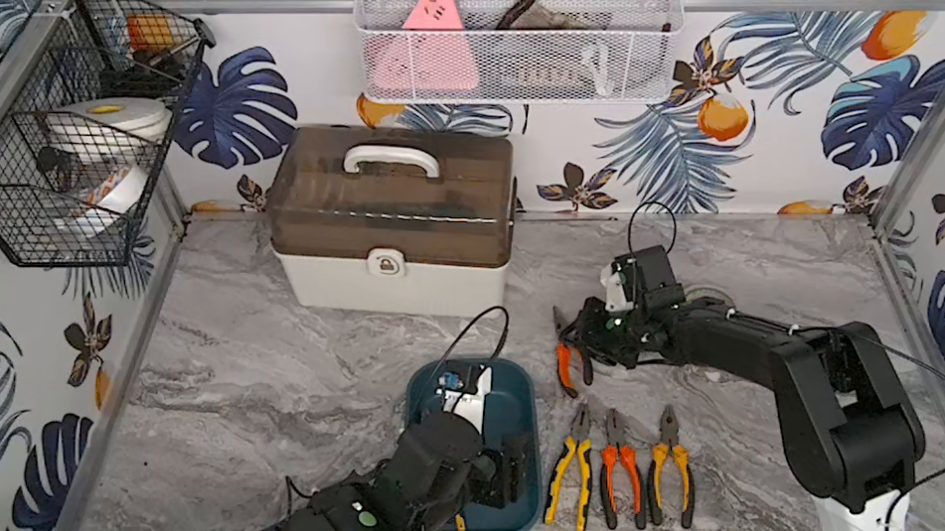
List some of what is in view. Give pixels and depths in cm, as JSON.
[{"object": "orange black cutting pliers", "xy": [670, 444], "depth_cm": 96.2}, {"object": "orange long nose pliers", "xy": [611, 454], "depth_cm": 95.9}, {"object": "white bowl in basket", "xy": [89, 146], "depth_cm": 81.8}, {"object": "black wire basket", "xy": [65, 151], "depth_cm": 82.4}, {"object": "pink triangle card", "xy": [427, 55], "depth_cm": 88.5}, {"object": "white brown toolbox", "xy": [367, 219], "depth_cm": 95.2}]
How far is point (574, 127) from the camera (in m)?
1.14
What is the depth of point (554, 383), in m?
1.03
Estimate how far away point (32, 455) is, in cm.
90.3
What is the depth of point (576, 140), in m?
1.16
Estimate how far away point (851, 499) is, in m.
0.60
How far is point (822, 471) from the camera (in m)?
0.59
